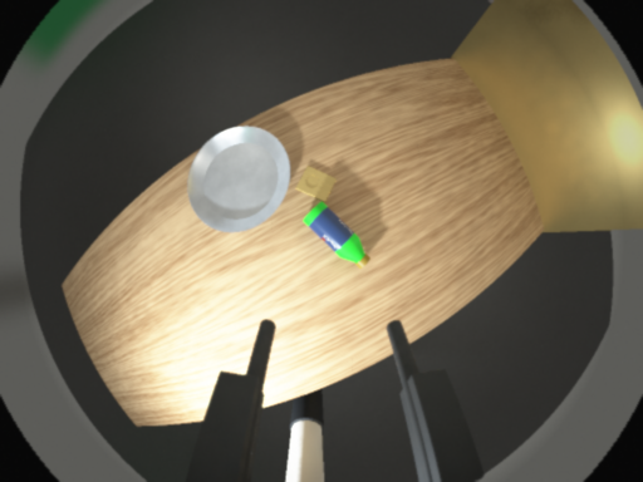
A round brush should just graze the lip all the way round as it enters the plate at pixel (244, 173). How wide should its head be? 22.8 cm.
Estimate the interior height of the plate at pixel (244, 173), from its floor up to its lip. 2.6 cm.
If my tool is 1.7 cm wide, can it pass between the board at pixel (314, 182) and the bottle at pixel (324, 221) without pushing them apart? No.
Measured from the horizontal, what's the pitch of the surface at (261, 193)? 0°.
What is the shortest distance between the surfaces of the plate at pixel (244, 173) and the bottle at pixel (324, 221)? 5.4 cm.
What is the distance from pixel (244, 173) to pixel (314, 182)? 15.4 cm.
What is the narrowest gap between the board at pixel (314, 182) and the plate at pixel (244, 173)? 2.4 cm.
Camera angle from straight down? 1°.
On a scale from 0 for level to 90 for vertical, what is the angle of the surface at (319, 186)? 6°.
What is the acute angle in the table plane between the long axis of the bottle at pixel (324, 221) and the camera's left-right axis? 44°.
